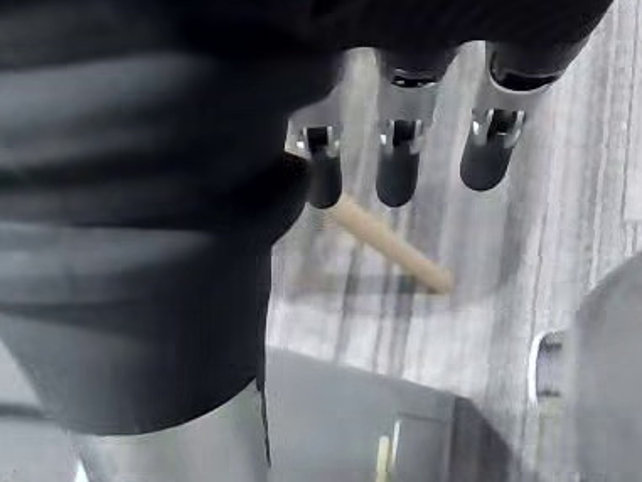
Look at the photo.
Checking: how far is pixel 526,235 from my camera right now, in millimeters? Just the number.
563

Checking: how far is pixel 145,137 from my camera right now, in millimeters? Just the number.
46

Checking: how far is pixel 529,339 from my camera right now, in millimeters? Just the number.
516

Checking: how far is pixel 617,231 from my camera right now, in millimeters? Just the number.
505

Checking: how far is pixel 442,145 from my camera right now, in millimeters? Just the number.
684

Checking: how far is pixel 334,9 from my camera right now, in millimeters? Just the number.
53

